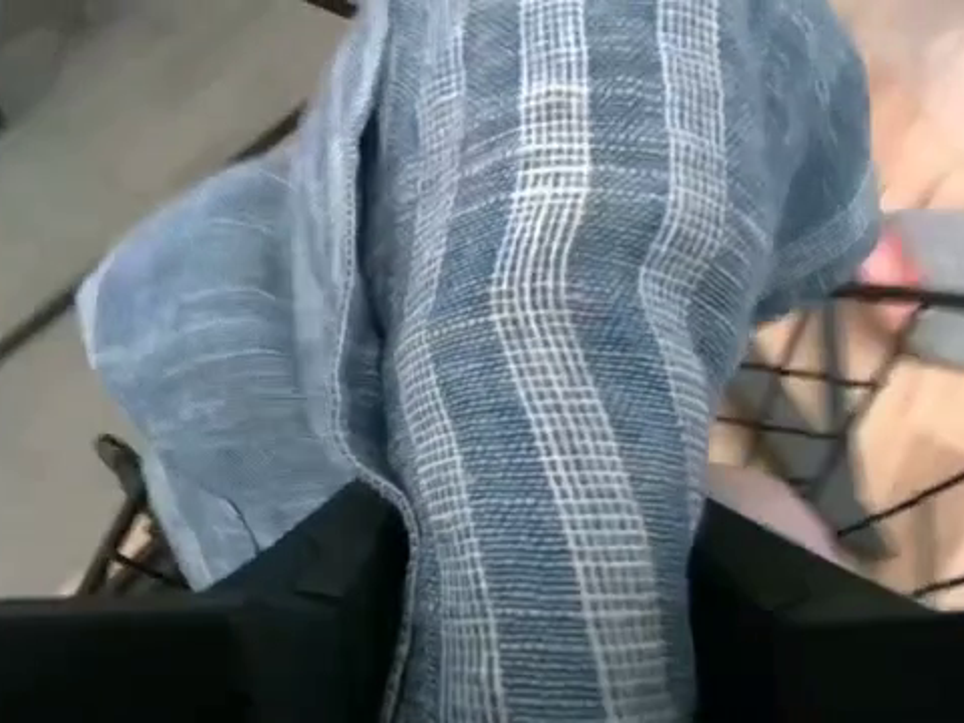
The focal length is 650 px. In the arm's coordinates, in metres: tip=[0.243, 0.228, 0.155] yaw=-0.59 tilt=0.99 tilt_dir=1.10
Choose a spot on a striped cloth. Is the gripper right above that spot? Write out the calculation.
Striped cloth: pixel (543, 501)
Where the gripper would land: (516, 481)
Offset right in the image ≈ 0.006 m
Offset up in the image ≈ -0.019 m
Image right, in the arm's axes = (cos(yaw), sin(yaw)) = (cos(-0.59), sin(-0.59)) = (0.831, -0.556)
Image up, in the arm's axes = (-sin(yaw), cos(yaw)) = (0.556, 0.831)
Move = offset right × image right + offset up × image up = 0.006 × (0.831, -0.556) + (-0.019) × (0.556, 0.831) = (-0.006, -0.019) m
New position = tip + move = (0.243, 0.228) + (-0.006, -0.019) = (0.237, 0.209) m
Length of the move = √((-0.006)² + (-0.019)²) = 0.01992 m
Lined up (within 0.02 m)? 0.01992 < 0.02, so yes
